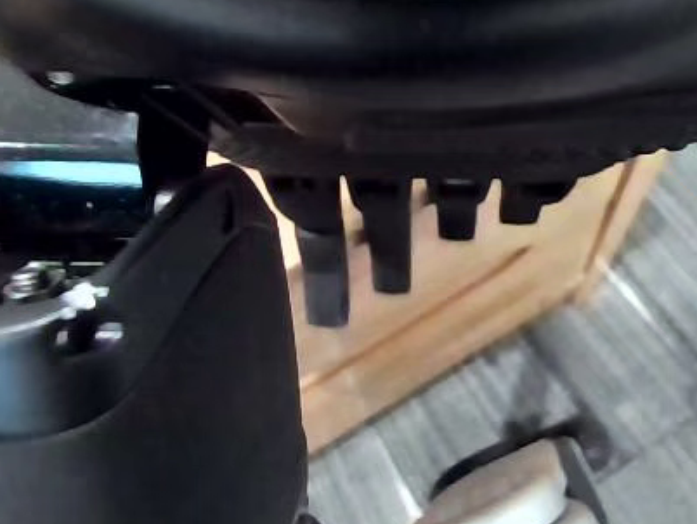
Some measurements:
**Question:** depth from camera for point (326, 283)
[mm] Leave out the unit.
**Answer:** 119

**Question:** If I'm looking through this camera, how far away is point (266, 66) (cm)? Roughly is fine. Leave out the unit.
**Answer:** 5

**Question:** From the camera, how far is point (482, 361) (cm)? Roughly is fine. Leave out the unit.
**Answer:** 63

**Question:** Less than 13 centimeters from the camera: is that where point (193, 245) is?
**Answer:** Yes.

